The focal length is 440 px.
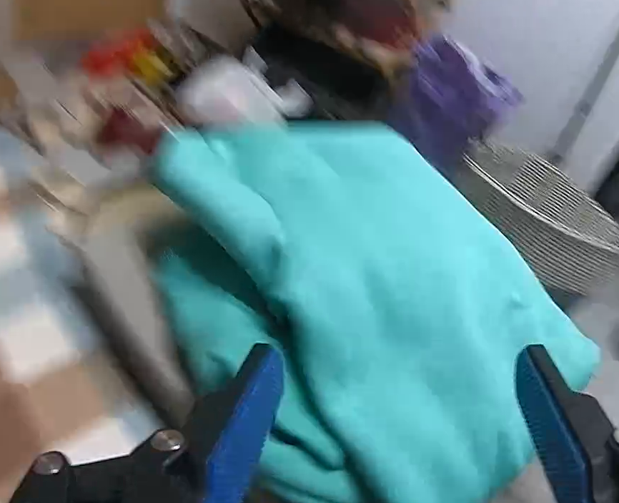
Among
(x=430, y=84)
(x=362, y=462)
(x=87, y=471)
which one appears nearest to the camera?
(x=87, y=471)

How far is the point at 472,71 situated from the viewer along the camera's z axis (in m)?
1.02

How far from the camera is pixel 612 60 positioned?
3.170 feet

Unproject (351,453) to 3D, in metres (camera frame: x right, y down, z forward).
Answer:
(0.013, 0.075, 0.151)

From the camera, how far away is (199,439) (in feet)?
0.28

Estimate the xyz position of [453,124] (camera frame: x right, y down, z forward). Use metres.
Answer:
(0.376, -0.341, 1.092)

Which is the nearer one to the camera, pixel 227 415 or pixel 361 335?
pixel 227 415

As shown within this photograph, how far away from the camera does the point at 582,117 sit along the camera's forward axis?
3.575ft

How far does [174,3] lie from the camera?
2.05 m

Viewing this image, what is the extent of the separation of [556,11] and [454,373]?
1.31m

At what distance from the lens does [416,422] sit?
162mm

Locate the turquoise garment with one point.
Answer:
(369, 270)

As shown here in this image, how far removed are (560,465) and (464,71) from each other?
1.15 meters

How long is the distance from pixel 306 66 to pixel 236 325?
133.9 cm

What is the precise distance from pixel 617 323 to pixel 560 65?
3.107ft

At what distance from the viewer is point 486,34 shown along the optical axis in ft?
3.87

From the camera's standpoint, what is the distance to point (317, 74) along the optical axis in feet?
4.43

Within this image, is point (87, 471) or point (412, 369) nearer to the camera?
point (87, 471)
